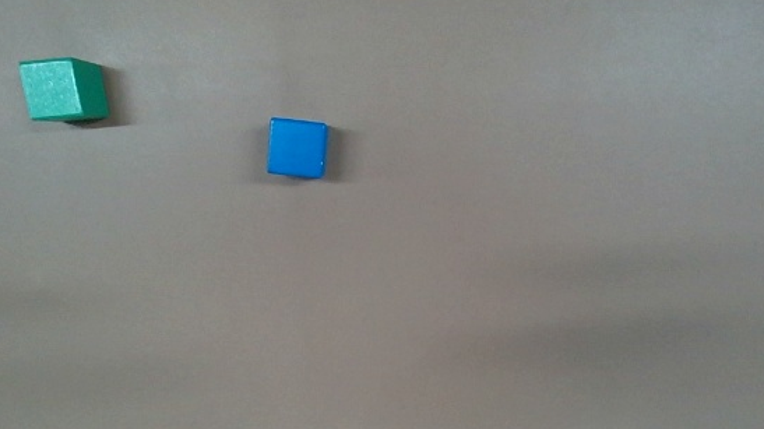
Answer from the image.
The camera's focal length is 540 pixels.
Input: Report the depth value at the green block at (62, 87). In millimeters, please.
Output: Roughly 470 mm from the viewpoint.
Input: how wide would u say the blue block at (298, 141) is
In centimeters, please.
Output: The blue block at (298, 141): about 5.0 cm.
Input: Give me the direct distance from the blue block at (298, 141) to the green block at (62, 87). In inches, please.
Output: Roughly 8.3 in in a straight line.
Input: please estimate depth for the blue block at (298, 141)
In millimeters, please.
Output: It's roughly 483 mm from the lens.
